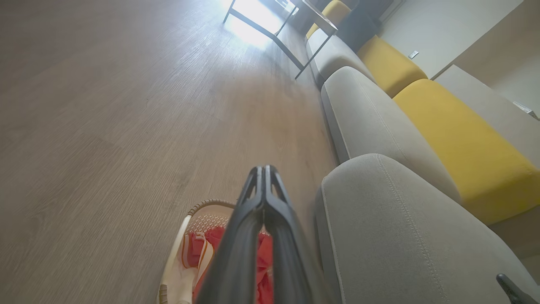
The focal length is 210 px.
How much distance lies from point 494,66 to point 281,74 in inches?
89.14

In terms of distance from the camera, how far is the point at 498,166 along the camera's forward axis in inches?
40.42

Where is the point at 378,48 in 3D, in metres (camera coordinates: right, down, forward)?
(1.186, -1.040, 2.194)

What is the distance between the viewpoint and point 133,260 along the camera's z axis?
407mm

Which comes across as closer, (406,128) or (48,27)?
(48,27)

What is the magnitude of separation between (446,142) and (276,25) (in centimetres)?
202.0

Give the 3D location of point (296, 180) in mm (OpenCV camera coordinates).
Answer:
(119, 147, 870)

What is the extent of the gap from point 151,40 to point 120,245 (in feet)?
2.836

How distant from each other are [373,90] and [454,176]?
679 millimetres

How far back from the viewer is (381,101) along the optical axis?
4.096 ft

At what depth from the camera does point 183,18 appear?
47.84 inches

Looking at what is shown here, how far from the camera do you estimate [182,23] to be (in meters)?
1.163

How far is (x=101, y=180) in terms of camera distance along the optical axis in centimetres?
46.6

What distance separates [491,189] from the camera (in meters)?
1.007

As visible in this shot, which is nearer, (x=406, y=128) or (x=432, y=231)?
(x=432, y=231)

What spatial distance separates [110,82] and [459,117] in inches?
72.43

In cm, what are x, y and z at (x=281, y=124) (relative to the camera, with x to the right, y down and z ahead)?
(6.6, -10.8, 108.1)

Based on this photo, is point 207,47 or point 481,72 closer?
point 207,47

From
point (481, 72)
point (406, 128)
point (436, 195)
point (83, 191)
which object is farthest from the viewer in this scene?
point (481, 72)

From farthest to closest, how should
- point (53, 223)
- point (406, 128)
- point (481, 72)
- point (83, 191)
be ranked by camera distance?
point (481, 72), point (406, 128), point (83, 191), point (53, 223)

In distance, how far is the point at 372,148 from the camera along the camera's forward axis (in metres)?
0.957

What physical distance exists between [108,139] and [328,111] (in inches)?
48.72

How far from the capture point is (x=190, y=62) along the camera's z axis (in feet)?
3.198
